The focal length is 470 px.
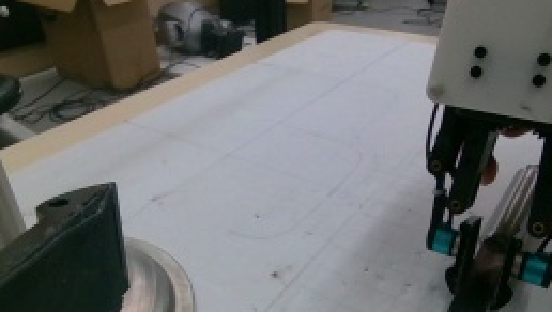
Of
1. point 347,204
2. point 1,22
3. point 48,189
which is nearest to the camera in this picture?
point 347,204

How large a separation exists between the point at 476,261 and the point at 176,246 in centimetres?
17.6

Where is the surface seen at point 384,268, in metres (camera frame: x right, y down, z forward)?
(0.063, 0.065, 0.265)

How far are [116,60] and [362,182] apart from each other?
6.731 ft

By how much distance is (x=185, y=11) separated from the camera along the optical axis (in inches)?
98.86

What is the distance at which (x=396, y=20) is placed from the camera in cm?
317.3

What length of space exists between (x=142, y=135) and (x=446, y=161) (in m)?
0.284

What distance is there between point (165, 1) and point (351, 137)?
9.384 ft

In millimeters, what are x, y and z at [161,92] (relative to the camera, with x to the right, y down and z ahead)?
(-123, -68, 514)

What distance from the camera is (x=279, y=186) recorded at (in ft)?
1.131

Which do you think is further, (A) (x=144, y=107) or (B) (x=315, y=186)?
(A) (x=144, y=107)

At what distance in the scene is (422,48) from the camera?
24.81 inches

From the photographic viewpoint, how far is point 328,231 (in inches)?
11.64

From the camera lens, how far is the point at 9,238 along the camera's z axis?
19.9 centimetres

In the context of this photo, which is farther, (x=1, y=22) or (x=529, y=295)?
(x=1, y=22)

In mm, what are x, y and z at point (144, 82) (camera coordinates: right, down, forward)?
(-637, -357, 2315)

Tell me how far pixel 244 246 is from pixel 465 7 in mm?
185

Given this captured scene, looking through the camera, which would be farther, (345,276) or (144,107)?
(144,107)

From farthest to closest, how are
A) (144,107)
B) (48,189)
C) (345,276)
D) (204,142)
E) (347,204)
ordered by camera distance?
1. (144,107)
2. (204,142)
3. (48,189)
4. (347,204)
5. (345,276)

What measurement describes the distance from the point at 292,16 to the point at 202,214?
2485 millimetres

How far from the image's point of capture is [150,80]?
91.32 inches

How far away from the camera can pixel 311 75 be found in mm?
549

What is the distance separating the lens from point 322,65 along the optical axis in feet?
1.898
